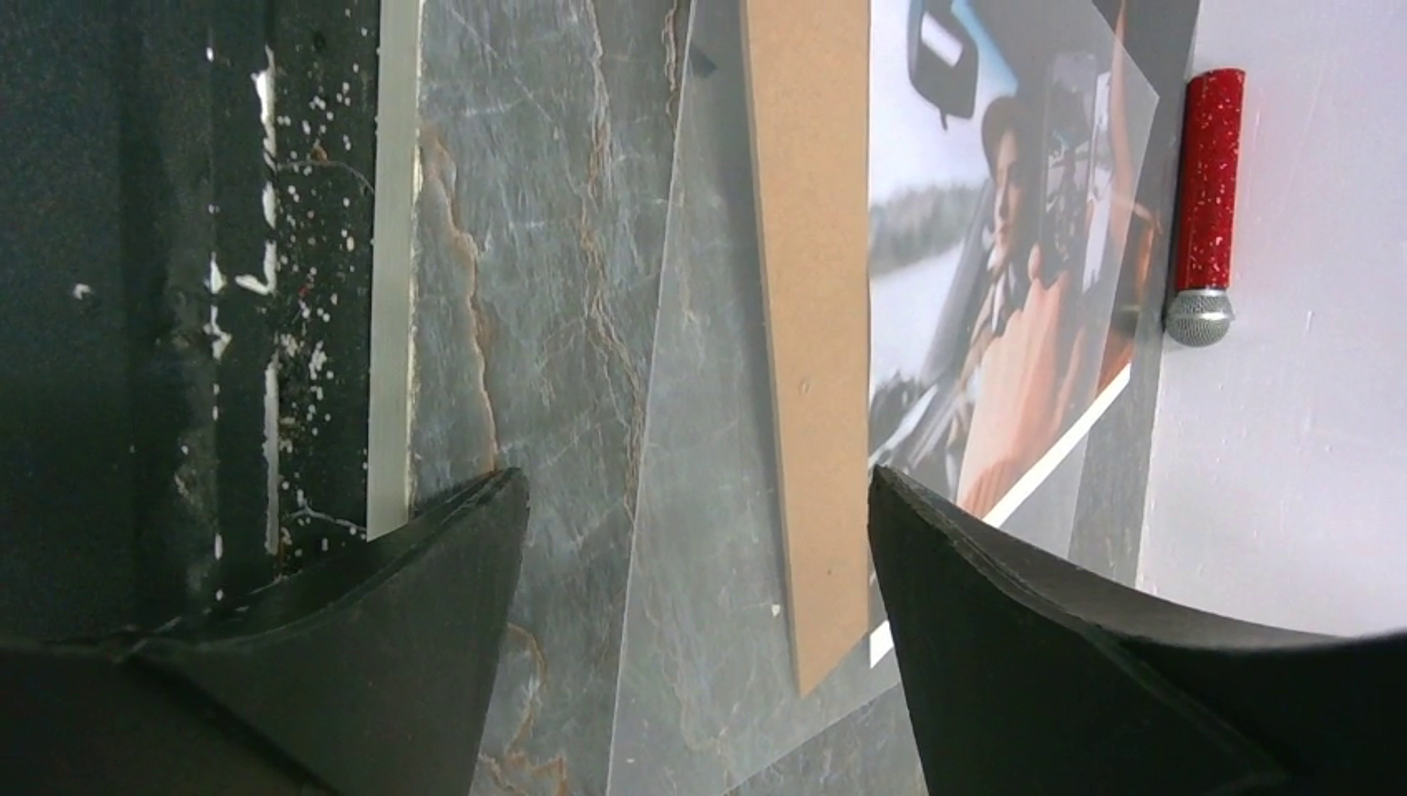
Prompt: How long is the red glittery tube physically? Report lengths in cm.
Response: It comes to about 18.1 centimeters.

